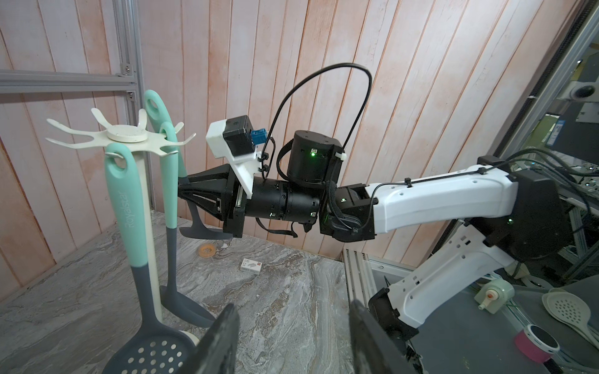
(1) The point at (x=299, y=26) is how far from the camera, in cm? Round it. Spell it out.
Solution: Fifty-two centimetres.
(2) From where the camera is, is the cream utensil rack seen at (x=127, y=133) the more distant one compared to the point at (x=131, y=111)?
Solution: No.
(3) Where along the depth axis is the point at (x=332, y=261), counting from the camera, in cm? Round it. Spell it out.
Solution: Sixty-nine centimetres.
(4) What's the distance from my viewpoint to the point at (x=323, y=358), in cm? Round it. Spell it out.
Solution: Forty-four centimetres.
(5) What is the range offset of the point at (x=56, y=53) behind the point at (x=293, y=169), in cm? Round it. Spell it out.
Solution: Fifteen centimetres.
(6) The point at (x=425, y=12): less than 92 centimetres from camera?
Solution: Yes.
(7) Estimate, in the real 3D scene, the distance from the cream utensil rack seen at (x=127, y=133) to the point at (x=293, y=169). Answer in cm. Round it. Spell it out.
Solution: Eighteen centimetres.
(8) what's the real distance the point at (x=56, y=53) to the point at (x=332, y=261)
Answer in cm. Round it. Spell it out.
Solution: Eighty-three centimetres.
